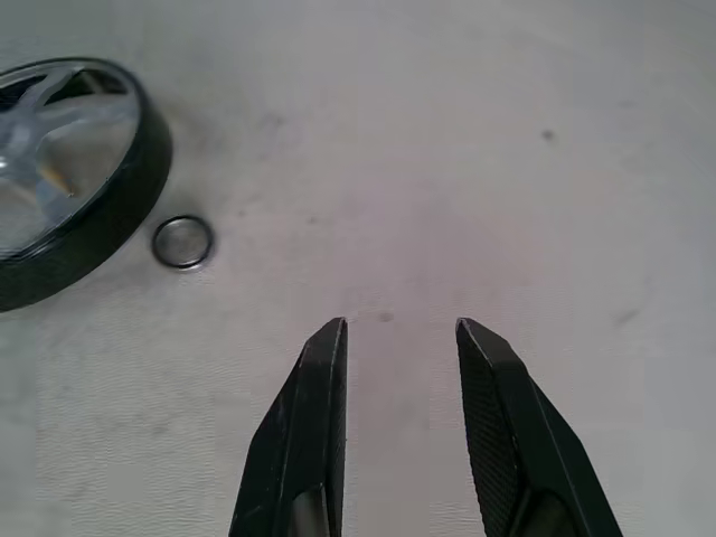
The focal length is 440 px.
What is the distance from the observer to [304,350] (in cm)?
8.5

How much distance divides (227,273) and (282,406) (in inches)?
4.20

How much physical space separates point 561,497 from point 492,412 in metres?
0.017

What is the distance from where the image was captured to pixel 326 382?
0.077 meters

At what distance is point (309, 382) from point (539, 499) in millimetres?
39

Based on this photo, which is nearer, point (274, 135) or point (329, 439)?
point (329, 439)

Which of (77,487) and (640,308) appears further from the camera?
(640,308)

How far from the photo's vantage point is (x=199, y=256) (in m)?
0.172

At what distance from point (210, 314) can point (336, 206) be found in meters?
0.069

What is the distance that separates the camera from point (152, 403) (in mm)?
153

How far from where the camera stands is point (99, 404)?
0.151 meters

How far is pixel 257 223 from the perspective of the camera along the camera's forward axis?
181mm

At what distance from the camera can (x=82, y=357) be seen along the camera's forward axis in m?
0.155

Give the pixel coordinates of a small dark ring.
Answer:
[181, 242]

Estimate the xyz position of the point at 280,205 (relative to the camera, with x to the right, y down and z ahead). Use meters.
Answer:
(-0.030, -0.027, 0.187)

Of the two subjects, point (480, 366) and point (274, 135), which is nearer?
point (480, 366)

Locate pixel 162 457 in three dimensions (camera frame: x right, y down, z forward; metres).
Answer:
(-0.064, 0.063, 0.147)

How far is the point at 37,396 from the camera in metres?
0.150
